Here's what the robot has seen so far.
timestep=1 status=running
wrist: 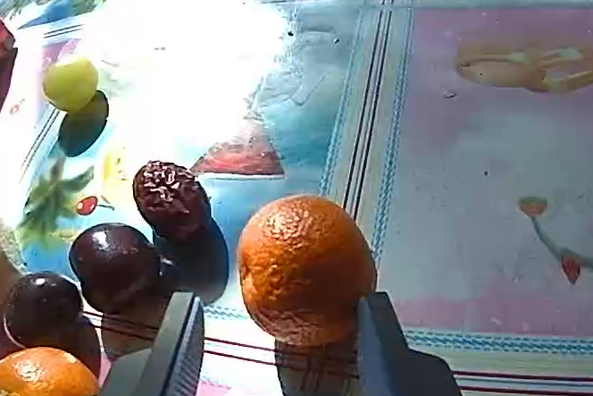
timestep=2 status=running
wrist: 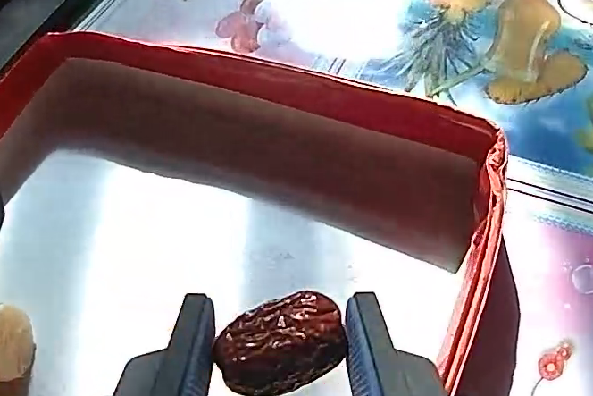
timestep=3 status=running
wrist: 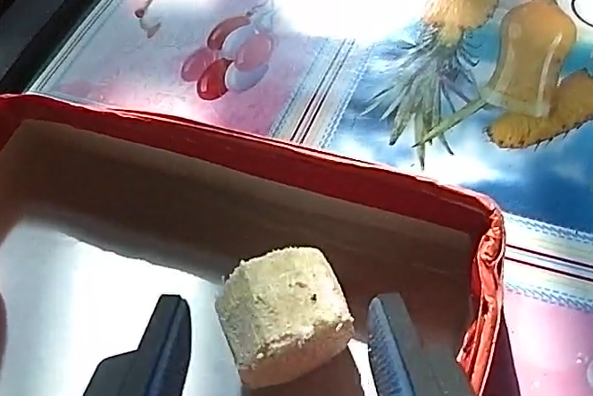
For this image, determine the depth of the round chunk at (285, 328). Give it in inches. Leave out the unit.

4.7

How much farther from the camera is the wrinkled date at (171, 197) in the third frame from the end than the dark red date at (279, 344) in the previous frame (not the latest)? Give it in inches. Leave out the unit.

2.1

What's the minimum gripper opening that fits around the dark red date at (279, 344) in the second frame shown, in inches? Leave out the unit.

1.1

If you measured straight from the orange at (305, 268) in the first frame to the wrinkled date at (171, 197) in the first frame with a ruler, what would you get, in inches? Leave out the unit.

2.3

